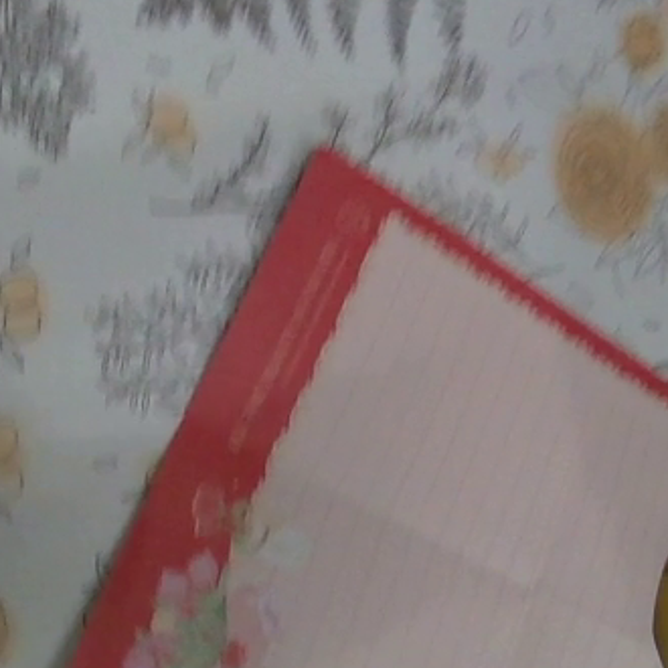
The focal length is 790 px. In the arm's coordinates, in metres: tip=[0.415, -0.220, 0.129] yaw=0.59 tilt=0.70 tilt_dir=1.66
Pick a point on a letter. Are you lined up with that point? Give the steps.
Letter: at (494, 555)
Going straight down, the gripper lands at: (83, 512)
Error right in the image ≈ 0.123 m
Error up in the image ≈ -0.019 m
Image right, in the arm's axes = (cos(yaw), sin(yaw)) = (cos(0.59), sin(0.59)) = (0.831, 0.556)
Image up, in the arm's axes = (-sin(yaw), cos(yaw)) = (-0.556, 0.831)
Move = error right × image right + error up × image up = 0.123 × (0.831, 0.556) + (-0.019) × (-0.556, 0.831) = (0.113, 0.053) m
Goal = tip + move = (0.415, -0.220) + (0.113, 0.053) = (0.528, -0.167) m
Distance to move = √(0.113² + 0.053²) = 0.125 m
Lined up (within 0.02 m)? 0.125 ≥ 0.02, so no
